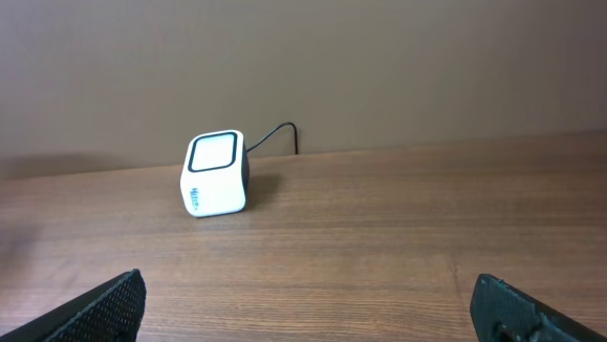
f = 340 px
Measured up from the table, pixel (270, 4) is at 10.4 inches.
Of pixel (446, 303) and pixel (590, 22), pixel (446, 303) is lower.
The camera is 10.3 inches above the table.
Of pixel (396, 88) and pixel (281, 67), pixel (396, 88) is lower.
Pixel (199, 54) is 8.1 inches above the table.
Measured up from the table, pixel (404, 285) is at 0.0 inches.
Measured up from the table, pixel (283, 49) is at 7.7 inches.
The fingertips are 7.4 inches off the table.
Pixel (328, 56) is 6.8 inches above the table.
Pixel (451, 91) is 3.7 inches above the table.
